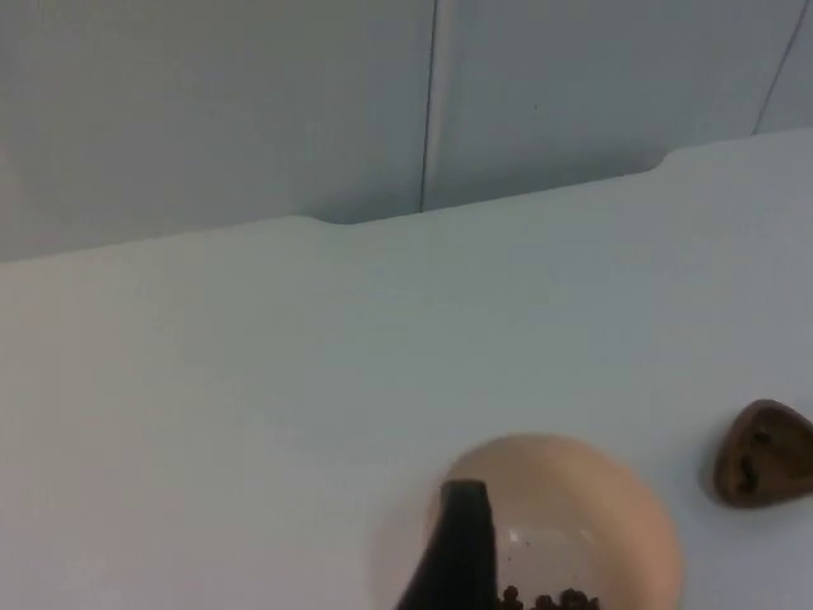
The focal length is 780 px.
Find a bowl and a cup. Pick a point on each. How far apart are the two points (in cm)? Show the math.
Bowl: pixel (572, 497), depth ≈ 49.6 cm
Cup: pixel (762, 453), depth ≈ 56.8 cm
Gap in the image plane ≈ 15.3 cm
Depth gap = 56.8 - 49.6 = 7.2 cm
Total distance = sqrt(gap in the image plane^2 + depth gap^2) = sqrt(15.3^2 + 7.2^2) = 16.9 cm
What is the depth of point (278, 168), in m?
0.69
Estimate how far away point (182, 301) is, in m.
0.65
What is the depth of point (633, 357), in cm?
63.4
